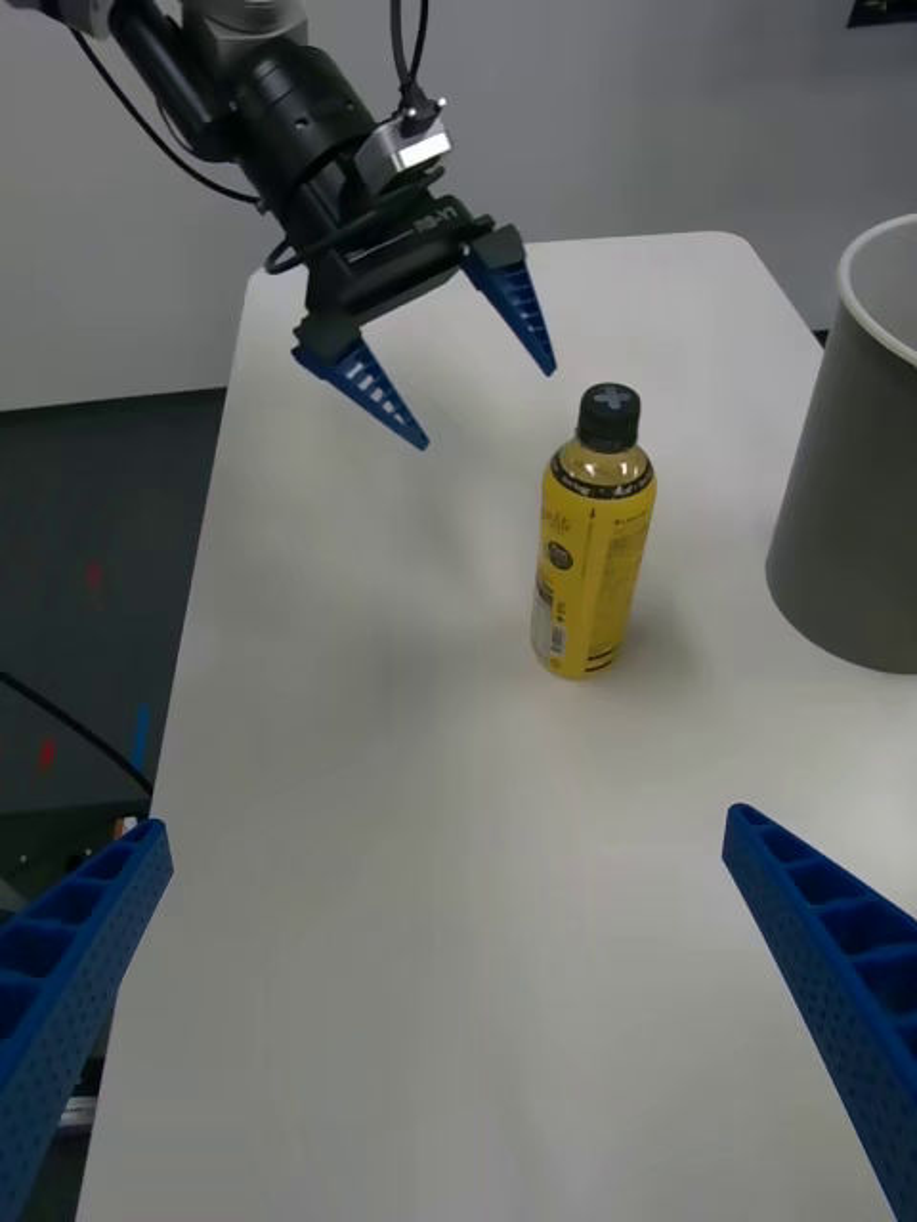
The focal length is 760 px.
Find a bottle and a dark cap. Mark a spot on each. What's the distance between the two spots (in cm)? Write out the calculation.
Bottle: at (597, 503), depth: about 37.3 cm
Dark cap: at (610, 417), depth: about 35.1 cm
Difference across the image: about 3.7 cm
Depth difference = 37.3 - 35.1 = 2.2 cm
Total distance = sqrt(difference across the image^2 + depth difference^2) = sqrt(3.7^2 + 2.2^2) = 4.3 cm
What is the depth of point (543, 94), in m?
1.464
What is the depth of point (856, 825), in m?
0.434
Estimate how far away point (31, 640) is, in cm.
148.2
